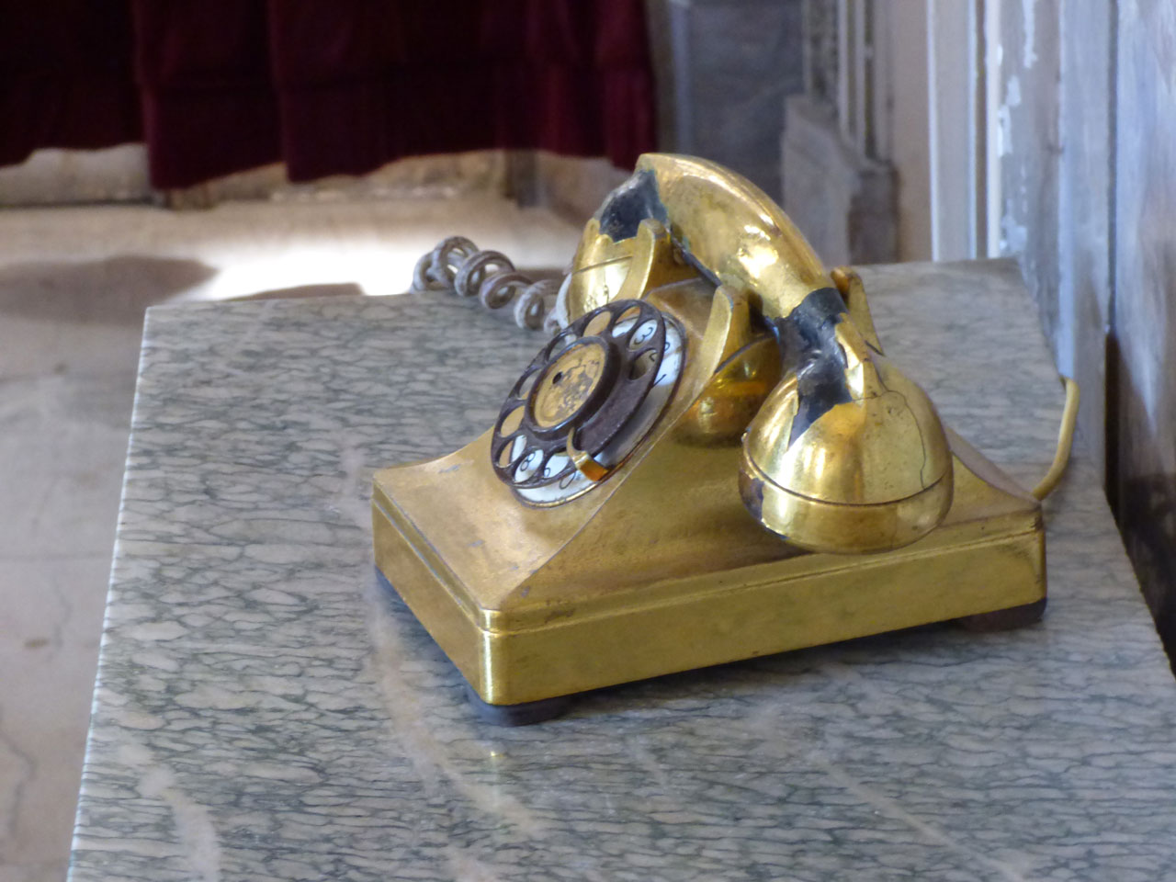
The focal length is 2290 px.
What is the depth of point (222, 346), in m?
1.01
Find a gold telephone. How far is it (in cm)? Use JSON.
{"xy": [701, 469], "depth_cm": 72.5}
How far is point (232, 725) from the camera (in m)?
0.71
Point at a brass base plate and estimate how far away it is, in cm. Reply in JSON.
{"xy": [672, 570], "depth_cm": 71.4}
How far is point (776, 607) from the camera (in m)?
0.72
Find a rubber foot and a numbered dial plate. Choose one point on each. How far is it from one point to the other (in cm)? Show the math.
Rubber foot: at (519, 710), depth ≈ 71.0 cm
Numbered dial plate: at (587, 399), depth ≈ 74.4 cm
Offset across the image ≈ 9.9 cm
Depth offset = 74.4 - 71.0 = 3.4 cm
Distance = √(offset across the image² + depth offset²) = √(9.9² + 3.4²) = 10.5 cm
